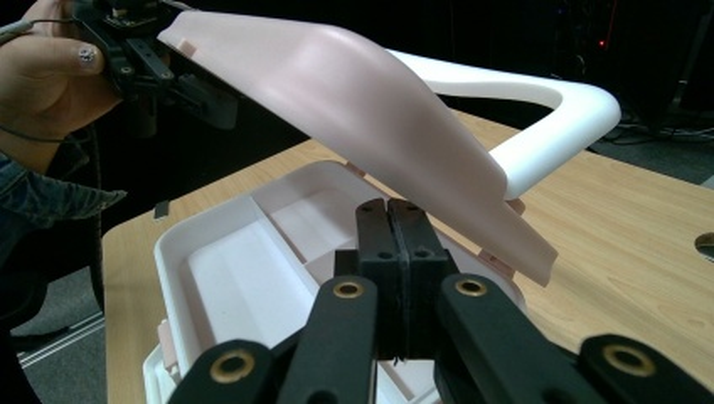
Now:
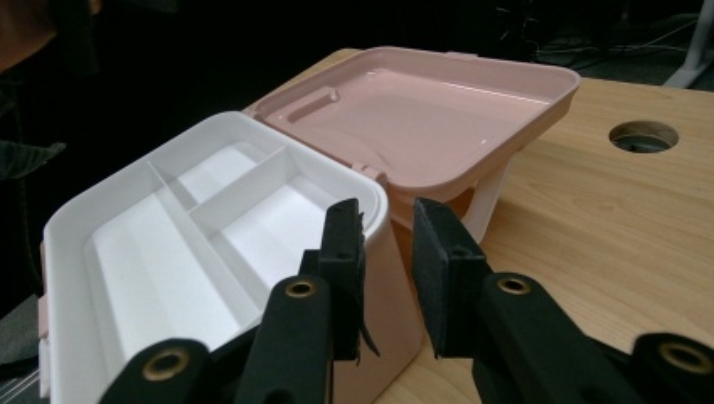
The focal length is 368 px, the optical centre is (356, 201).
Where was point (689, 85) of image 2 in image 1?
out of view
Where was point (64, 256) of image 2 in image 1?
[171, 280]
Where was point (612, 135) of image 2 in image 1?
[697, 242]
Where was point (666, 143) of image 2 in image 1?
out of view
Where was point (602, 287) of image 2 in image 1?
out of view
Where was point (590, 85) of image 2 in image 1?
[671, 184]
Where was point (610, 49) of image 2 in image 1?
[659, 131]
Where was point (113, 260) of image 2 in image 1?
[211, 289]
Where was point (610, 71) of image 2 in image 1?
[657, 152]
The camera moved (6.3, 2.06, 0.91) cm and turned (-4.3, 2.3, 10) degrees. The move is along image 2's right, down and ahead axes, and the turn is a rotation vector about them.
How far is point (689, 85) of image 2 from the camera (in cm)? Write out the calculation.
In image 1: out of view, so can't triangulate
Estimated depth ~ 130.4 cm
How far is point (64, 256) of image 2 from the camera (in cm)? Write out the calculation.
In image 1: (171, 280)
Lens distortion: small
Corrected for the turn = (171, 280) rotated by (4.3, -2.3, -10) degrees = (170, 285)
Disparity in x = 170 - 64 = 106 px
Pixels from centre = 170 - 356 = -186 px
Depth = (focal length * move right - pixels from centre * move ahead) / disparity = (368 * 6.3 - (-186) * 0.91) / 106 = (2318.4 - (-169.26)) / 106 = 2487.66 / 106 = 23.5 cm
